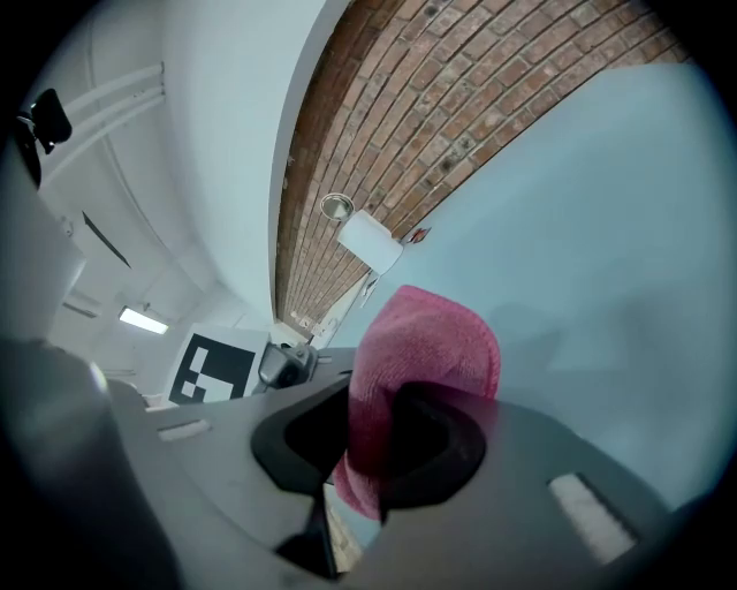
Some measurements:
The surface at (x=225, y=249): more than 75cm from the lens or not? Format: JSON
Answer: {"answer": true}
The surface at (x=270, y=261): more than 300cm from the lens or not? Format: JSON
Answer: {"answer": false}
The surface at (x=274, y=204): more than 37cm from the lens or not? Format: JSON
Answer: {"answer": true}
